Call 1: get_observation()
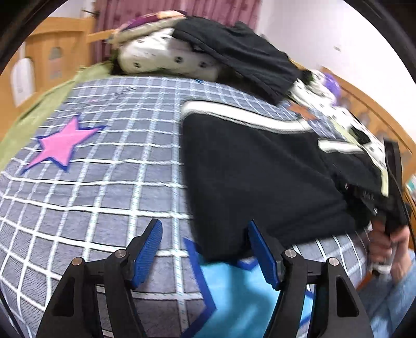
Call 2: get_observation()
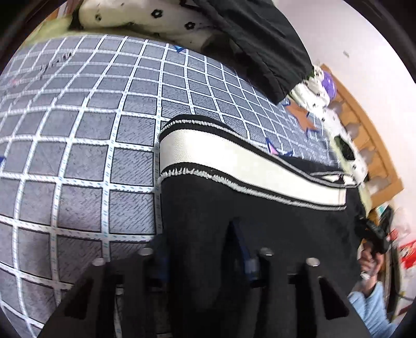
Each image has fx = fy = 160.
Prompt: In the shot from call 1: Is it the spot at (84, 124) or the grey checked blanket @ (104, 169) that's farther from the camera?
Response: The spot at (84, 124).

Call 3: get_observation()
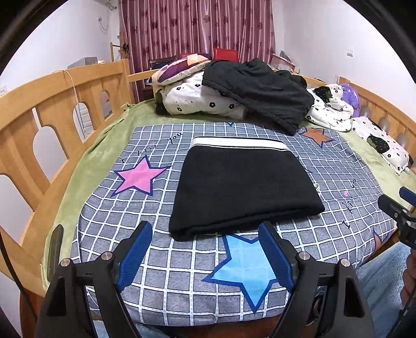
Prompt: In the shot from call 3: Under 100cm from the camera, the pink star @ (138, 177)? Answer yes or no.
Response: Yes.

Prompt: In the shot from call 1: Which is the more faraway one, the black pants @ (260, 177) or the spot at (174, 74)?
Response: The spot at (174, 74).

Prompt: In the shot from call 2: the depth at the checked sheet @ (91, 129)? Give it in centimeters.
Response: 11.3cm.

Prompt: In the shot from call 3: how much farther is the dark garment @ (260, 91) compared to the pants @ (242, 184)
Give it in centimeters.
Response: 24.5cm.

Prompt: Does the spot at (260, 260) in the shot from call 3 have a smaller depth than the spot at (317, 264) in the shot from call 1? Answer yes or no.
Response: No.

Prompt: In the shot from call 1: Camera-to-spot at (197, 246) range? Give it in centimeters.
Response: 13.4cm.

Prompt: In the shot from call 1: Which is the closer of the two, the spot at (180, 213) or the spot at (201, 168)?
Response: The spot at (180, 213).

